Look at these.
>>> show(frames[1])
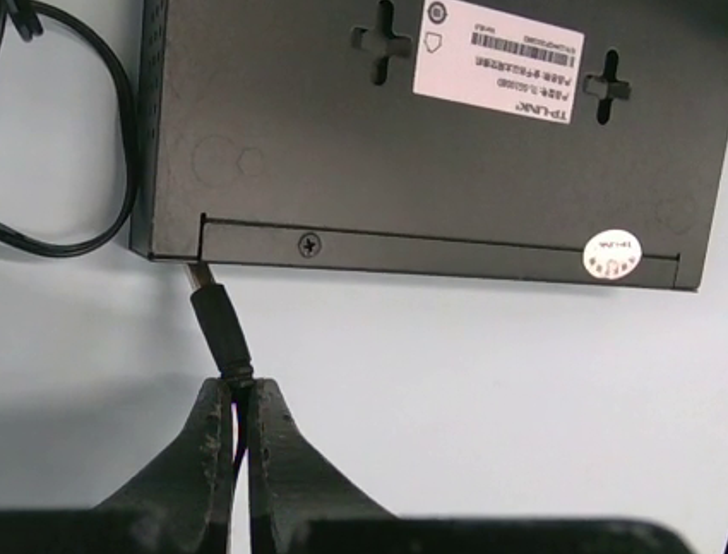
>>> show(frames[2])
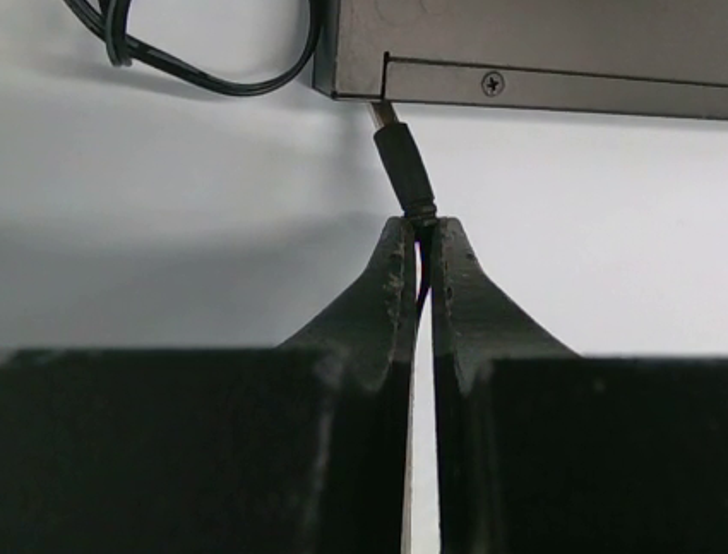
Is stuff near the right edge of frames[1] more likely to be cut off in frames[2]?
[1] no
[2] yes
[2]
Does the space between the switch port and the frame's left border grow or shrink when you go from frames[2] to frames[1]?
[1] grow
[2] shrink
[2]
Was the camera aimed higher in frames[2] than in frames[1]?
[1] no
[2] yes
[1]
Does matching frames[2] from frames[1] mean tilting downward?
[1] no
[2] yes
[2]
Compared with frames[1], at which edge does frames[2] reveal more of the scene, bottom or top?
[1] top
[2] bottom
[2]
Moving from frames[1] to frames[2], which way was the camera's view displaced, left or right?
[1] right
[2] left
[2]
